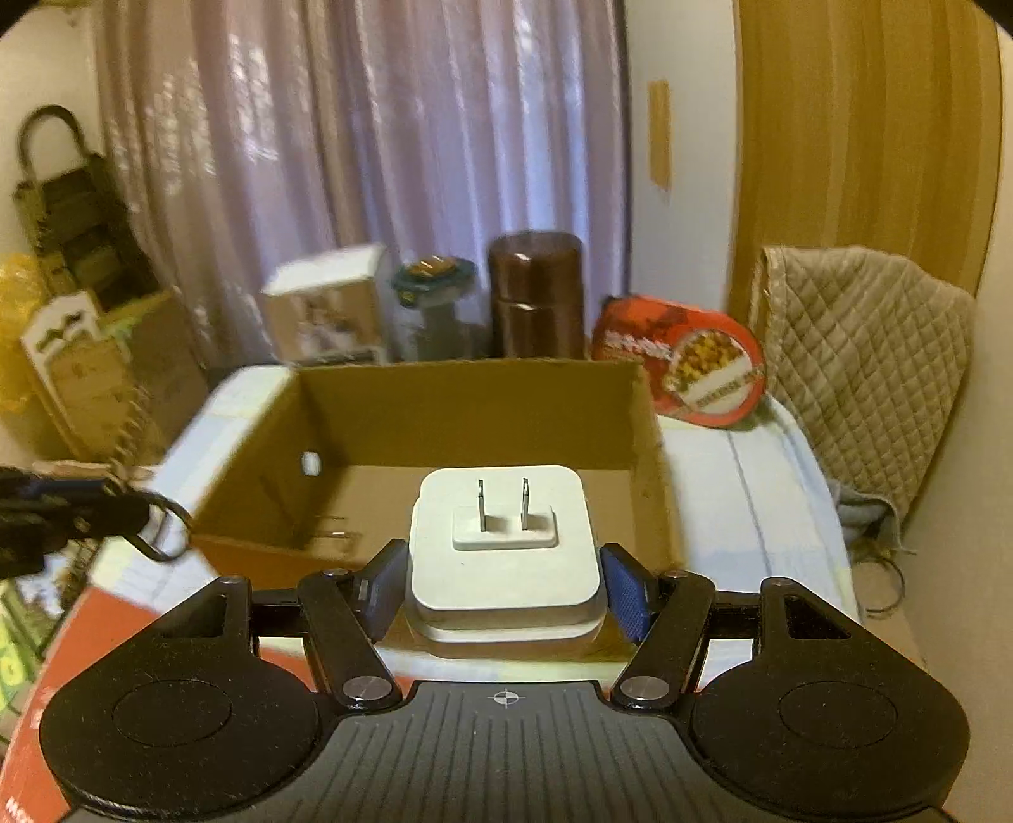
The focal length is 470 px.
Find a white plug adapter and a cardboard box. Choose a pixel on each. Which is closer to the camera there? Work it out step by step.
White plug adapter: pixel (501, 541), depth ≈ 12.1 cm
Cardboard box: pixel (321, 304), depth ≈ 48.0 cm
Depths: 12.1 < 48.0
Answer: white plug adapter
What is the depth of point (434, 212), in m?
1.308
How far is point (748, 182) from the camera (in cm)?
44.9
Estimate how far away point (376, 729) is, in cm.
4.8
